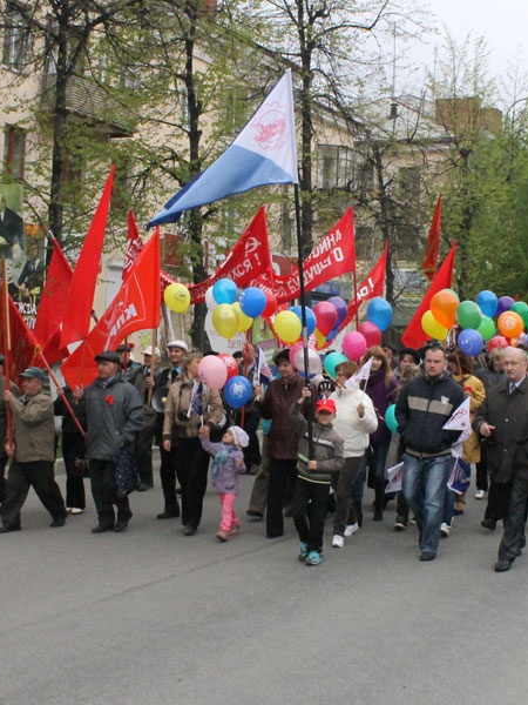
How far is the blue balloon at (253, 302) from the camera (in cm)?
1107.0
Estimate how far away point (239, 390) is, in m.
9.508
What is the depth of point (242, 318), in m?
11.438
